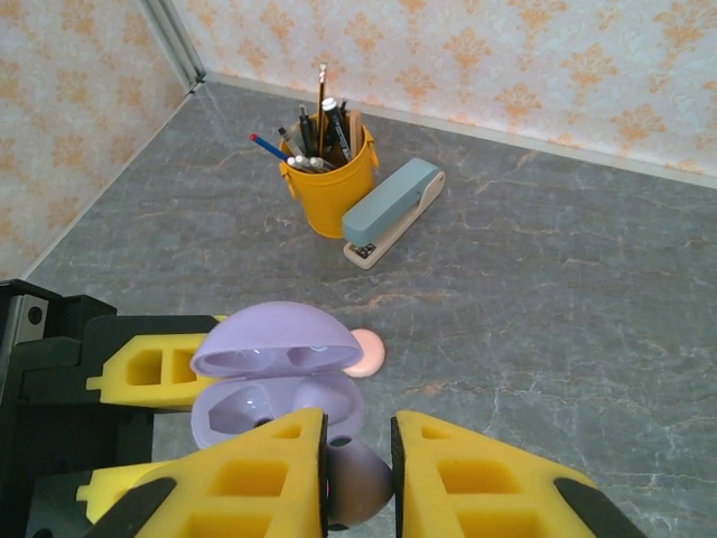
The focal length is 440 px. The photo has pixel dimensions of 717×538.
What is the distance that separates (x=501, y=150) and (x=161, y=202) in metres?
0.47

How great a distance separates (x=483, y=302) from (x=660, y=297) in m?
0.18

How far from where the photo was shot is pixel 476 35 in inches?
20.51

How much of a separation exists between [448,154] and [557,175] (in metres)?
0.14

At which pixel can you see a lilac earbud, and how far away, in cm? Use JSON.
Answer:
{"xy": [359, 483], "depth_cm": 8.8}

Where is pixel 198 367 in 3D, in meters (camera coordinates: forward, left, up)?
(0.120, 0.045, -0.028)

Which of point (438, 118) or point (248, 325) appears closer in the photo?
point (248, 325)

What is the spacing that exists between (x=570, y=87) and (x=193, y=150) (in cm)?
52.7

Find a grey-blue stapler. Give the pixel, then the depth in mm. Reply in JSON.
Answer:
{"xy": [392, 214], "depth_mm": 486}

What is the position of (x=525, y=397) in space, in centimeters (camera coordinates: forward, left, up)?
(41.2, -15.4, -12.5)

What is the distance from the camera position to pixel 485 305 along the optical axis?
46.6 cm

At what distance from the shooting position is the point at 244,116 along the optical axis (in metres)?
0.69

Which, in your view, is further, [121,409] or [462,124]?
[462,124]

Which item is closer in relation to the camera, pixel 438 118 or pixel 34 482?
pixel 34 482

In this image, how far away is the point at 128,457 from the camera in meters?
0.16

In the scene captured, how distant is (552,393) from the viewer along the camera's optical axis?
41.1 centimetres

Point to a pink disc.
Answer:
(369, 352)

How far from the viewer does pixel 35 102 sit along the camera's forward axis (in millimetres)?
594

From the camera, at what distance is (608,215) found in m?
0.50

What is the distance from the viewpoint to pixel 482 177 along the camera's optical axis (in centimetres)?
55.7
